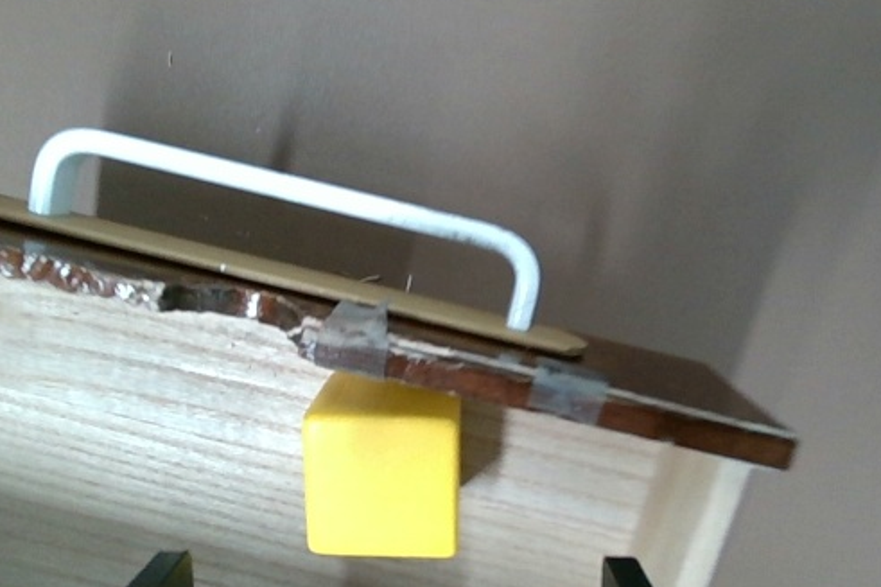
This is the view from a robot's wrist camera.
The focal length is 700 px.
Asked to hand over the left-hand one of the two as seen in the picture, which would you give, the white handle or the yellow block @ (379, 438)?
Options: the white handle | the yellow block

the white handle

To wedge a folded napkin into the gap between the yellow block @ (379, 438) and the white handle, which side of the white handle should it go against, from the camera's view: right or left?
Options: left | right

right

